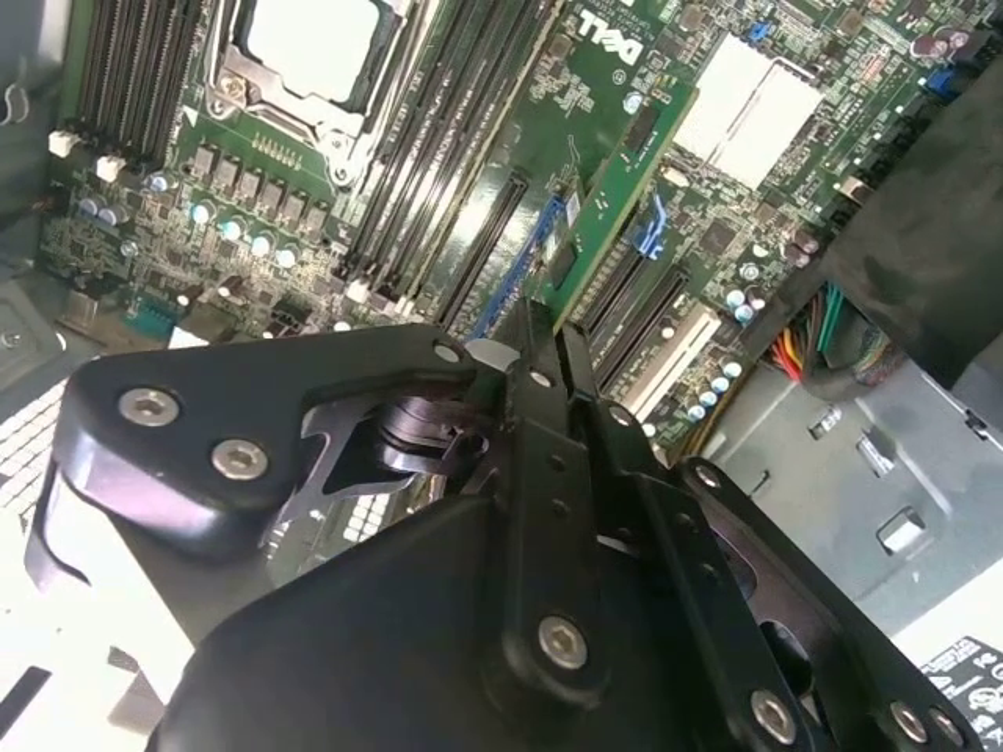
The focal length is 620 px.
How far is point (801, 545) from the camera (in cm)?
22.0
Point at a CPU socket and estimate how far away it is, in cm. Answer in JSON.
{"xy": [318, 69], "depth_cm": 24.0}
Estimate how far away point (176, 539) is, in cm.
7.0
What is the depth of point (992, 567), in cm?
15.8
